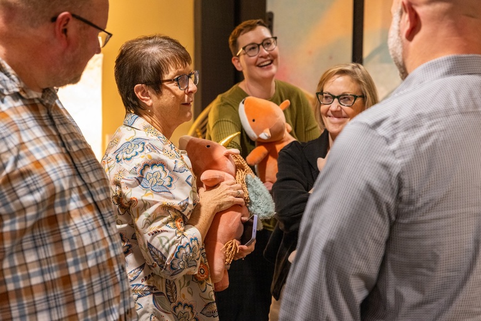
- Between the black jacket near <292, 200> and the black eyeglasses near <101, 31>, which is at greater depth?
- the black jacket
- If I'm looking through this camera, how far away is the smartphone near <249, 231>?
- 2.65 m
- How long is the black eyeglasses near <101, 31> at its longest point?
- 0.14 m
